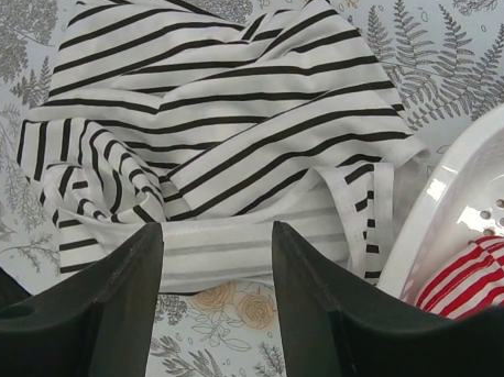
How far is the red-and-white striped garment at pixel 500,270 laterally from where the fingertips are (centimeters)? Answer: Right: 16.4 centimetres.
fingertips to the red-and-white striped garment at pixel 500,270, forward component along the gripper's pointing direction only (centimeters)? Answer: 3.8 centimetres.
